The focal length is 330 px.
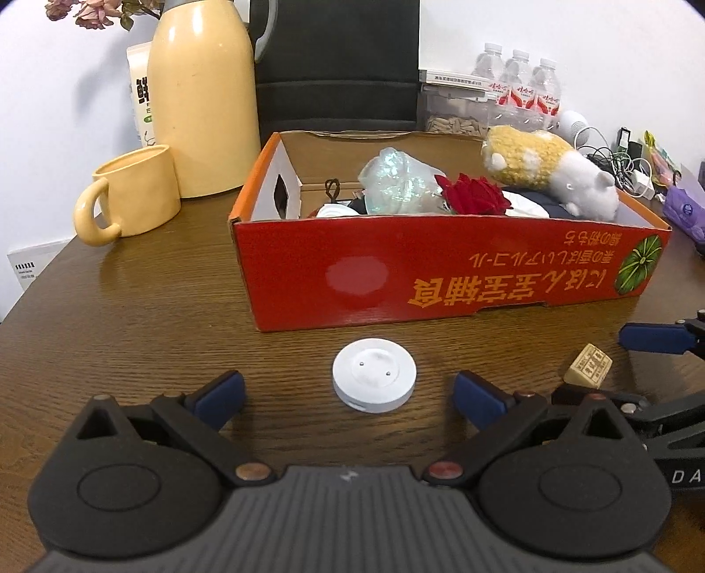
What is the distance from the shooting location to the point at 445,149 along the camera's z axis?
0.341 meters

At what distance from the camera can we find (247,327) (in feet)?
0.622

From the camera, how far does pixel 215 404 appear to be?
0.366ft

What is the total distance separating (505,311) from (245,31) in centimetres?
41.2

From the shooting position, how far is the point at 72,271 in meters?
0.244

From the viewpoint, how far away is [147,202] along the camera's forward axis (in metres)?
0.282

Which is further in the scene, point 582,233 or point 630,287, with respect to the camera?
point 630,287

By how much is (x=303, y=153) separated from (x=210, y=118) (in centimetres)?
11.8

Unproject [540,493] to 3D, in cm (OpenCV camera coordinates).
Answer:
(3.6, 3.8, 4.6)

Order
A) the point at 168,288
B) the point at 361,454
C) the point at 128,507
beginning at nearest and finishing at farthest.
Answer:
the point at 128,507
the point at 361,454
the point at 168,288

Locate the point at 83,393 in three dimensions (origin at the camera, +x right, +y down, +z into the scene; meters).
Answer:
(-0.160, 0.059, 0.141)

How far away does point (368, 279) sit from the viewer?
6.50 inches

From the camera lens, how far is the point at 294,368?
0.544ft

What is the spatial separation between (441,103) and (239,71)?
0.964 ft

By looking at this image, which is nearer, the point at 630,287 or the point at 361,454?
the point at 361,454

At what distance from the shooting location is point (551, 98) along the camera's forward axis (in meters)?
0.463

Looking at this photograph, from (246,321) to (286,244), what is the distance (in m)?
0.070

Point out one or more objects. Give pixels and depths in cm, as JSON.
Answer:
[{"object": "red box", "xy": [441, 282], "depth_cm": 17.2}, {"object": "wooden table", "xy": [132, 318], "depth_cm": 19.4}]
